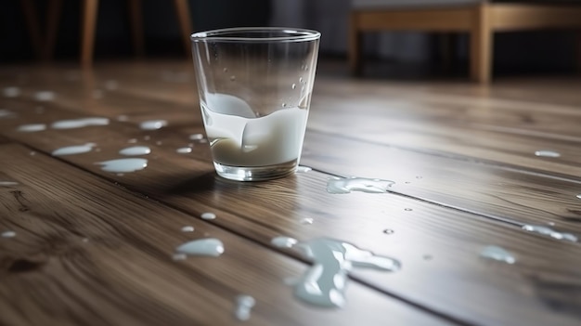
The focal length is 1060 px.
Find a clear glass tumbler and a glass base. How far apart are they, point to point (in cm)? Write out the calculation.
Clear glass tumbler: pixel (254, 97), depth ≈ 70.3 cm
Glass base: pixel (255, 171), depth ≈ 71.0 cm
Difference across the image ≈ 4.9 cm
Depth difference = 71.0 - 70.3 = 0.7 cm
Distance = √(difference across the image² + depth difference²) = √(4.9² + 0.7²) = 4.9 cm
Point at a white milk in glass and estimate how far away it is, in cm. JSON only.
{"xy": [251, 132], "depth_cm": 69.4}
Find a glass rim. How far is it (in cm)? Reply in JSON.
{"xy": [258, 39], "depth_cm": 68.3}
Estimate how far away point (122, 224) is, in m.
0.634
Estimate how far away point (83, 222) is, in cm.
63.9
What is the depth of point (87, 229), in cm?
62.6
